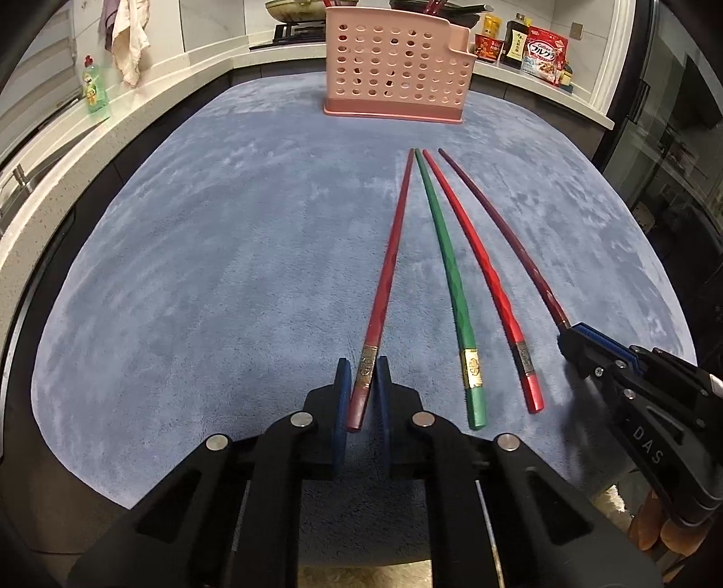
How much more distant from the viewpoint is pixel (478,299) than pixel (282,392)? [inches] Around 1.4in deeper.
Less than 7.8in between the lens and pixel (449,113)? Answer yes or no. no
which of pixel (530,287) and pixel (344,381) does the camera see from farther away It would be pixel (530,287).
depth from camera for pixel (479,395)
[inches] The depth is 4.6in.
